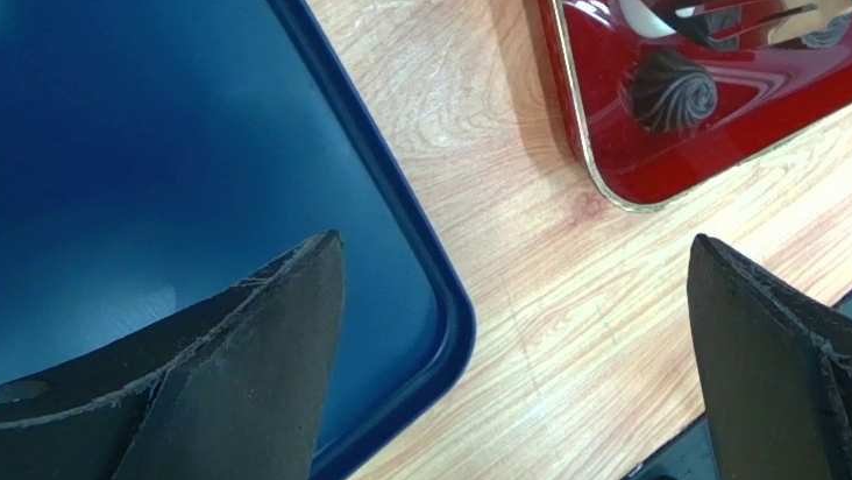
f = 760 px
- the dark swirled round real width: 2.9 cm.
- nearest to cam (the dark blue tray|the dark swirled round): The dark blue tray.
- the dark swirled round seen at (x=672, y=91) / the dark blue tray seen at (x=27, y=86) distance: 18.3 cm.
